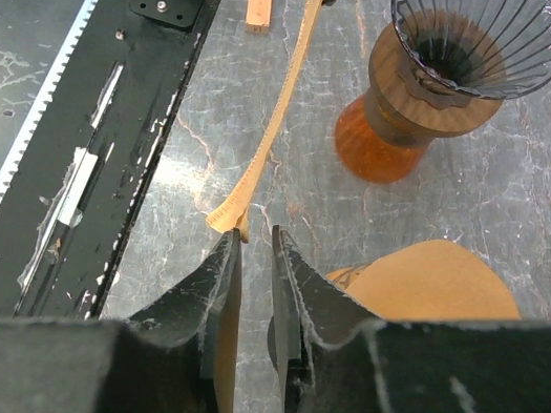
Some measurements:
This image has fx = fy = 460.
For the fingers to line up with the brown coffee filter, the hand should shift 77 millimetres to the right.
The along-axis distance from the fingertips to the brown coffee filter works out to 15 millimetres.
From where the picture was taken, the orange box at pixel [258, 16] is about 473 millimetres away.
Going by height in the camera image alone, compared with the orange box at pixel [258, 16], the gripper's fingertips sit lower.
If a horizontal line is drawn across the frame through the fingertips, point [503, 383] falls below it.
